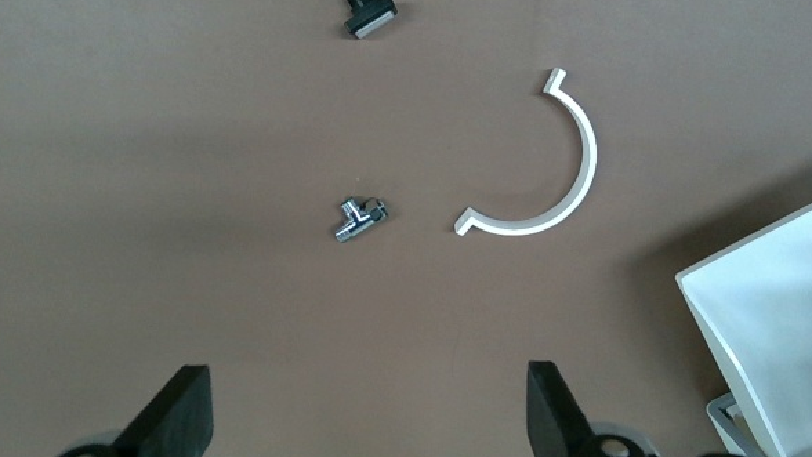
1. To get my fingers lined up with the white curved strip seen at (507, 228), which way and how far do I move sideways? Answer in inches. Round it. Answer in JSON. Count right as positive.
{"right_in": 5}
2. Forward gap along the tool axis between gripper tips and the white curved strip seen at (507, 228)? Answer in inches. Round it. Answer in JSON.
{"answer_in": 15}
